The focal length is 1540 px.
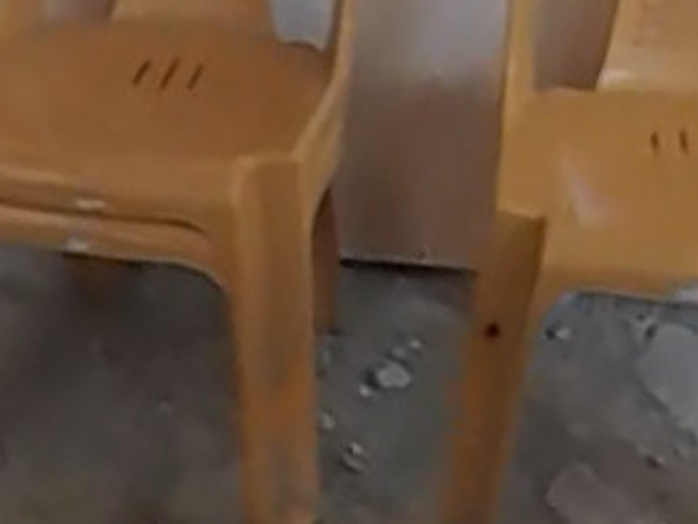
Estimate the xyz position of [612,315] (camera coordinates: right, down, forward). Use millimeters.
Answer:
(338, 68, 1998)

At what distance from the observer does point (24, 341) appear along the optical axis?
2.059 m

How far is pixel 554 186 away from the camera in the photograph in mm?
1450

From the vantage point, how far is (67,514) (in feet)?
5.554

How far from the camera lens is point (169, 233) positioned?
5.149 ft

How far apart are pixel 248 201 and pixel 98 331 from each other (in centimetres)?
59.3

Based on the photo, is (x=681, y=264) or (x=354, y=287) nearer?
(x=681, y=264)

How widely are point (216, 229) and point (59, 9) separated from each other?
39.5 centimetres

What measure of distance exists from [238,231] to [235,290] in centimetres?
6.7

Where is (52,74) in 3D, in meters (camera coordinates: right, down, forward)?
(-0.346, -0.219, 1.778)

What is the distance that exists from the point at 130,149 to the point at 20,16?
23.7 cm

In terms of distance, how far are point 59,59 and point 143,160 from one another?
0.186 metres

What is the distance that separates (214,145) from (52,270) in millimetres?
559

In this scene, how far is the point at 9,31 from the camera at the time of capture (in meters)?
1.788

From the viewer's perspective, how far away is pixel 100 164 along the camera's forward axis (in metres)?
1.756

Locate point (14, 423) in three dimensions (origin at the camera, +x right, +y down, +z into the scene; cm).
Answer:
(-44.8, 21.5, 205.9)

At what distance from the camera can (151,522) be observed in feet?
6.334

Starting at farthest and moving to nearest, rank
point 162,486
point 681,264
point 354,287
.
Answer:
point 354,287
point 162,486
point 681,264

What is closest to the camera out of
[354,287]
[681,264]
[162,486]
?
[681,264]

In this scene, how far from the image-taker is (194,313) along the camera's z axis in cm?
189.0

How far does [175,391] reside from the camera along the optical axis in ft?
6.197
